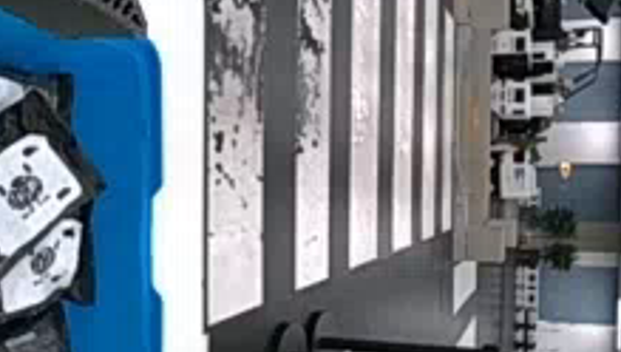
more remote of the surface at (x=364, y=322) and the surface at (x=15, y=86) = The surface at (x=364, y=322)
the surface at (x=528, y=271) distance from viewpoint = 1140 cm
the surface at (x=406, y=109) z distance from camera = 463 cm
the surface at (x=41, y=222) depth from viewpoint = 42 cm
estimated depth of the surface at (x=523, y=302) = 1141 cm
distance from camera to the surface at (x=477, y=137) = 758 cm
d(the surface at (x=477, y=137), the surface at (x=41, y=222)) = 753 cm
